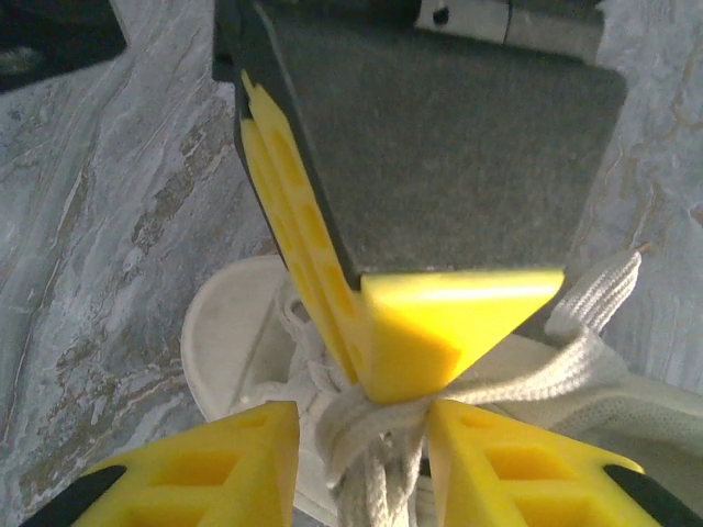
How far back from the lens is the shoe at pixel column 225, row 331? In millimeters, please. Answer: It's roughly 177 mm from the lens.
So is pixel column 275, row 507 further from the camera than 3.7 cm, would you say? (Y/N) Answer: Y
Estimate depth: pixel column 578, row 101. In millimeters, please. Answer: Somewhere near 66 mm.
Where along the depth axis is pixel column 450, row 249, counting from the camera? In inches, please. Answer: Around 2.4 in.
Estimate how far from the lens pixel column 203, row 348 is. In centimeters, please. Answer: The camera is 17.8 cm from pixel column 203, row 348.
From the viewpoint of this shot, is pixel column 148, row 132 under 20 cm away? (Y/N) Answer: N
